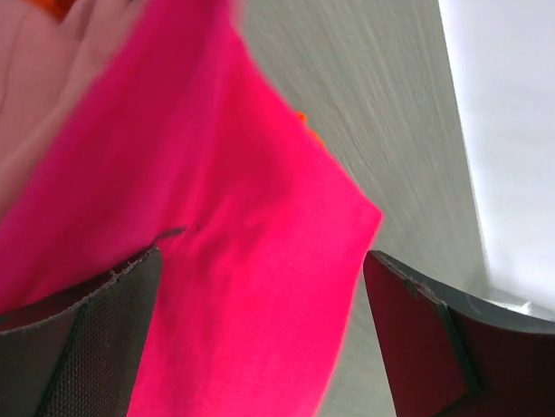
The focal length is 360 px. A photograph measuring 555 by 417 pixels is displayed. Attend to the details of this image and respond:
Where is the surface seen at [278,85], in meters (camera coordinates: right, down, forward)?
(0.001, -0.094, 0.272)

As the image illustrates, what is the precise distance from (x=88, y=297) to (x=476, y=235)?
760mm

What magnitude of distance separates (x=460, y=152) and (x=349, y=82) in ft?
0.989

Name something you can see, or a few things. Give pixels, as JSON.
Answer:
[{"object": "crimson shirt", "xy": [237, 264]}]

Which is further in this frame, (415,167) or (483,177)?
(483,177)

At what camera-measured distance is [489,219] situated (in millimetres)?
684

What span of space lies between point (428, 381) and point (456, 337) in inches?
0.82

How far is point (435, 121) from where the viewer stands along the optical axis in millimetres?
458

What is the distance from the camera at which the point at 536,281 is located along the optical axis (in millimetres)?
782

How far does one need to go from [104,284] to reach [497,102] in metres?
0.515

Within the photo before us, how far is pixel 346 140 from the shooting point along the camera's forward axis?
34.6cm

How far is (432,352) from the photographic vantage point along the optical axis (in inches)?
3.49

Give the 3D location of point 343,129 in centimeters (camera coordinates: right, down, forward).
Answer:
(6.2, -7.5, 33.8)

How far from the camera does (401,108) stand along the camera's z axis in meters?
0.396

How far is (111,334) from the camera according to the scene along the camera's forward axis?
0.098m

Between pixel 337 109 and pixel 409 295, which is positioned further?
pixel 337 109

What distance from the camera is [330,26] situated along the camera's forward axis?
0.292 metres

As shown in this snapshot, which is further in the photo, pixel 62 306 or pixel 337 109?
pixel 337 109
